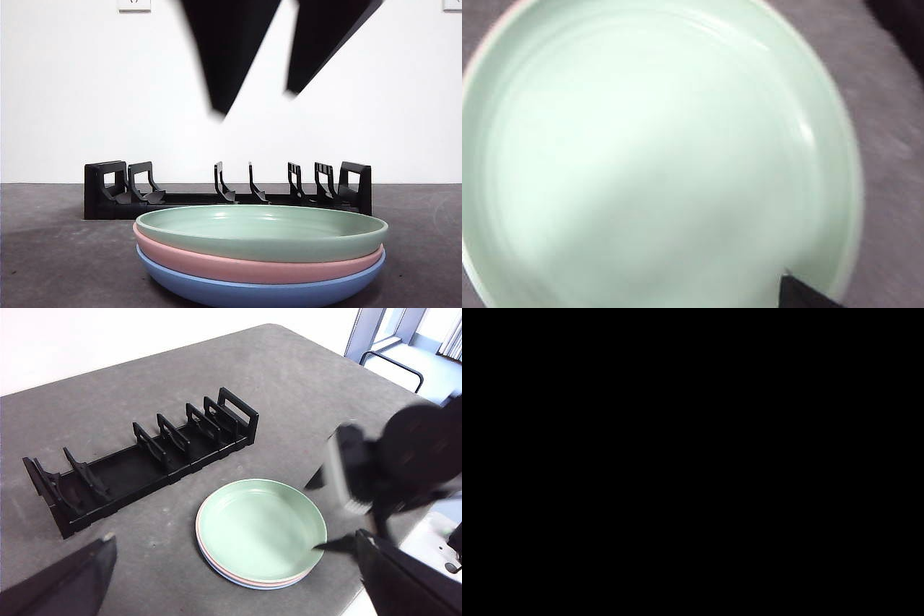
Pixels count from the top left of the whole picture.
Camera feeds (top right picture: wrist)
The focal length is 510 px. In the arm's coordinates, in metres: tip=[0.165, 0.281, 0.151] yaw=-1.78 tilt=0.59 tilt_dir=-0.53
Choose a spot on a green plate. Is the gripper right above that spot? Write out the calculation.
Green plate: pixel (654, 179)
Where the gripper would land: (564, 282)
Offset right in the image: about 0.044 m
Offset up in the image: about 0.051 m
Image right, in the arm's axes = (cos(yaw), sin(yaw)) = (cos(-1.78), sin(-1.78)) = (-0.208, -0.978)
Image up, in the arm's axes = (-sin(yaw), cos(yaw)) = (0.978, -0.208)
Move = offset right * image right + offset up * image up = 0.044 * (-0.208, -0.978) + 0.051 * (0.978, -0.208) = (0.041, -0.054) m
New position = tip + move = (0.165, 0.281) + (0.041, -0.054) = (0.206, 0.227) m
Length of the move = sqrt(0.041^2 + (-0.054)^2) = 0.068 m
Lined up (within 0.02 m)? 0.068 >= 0.02, so no
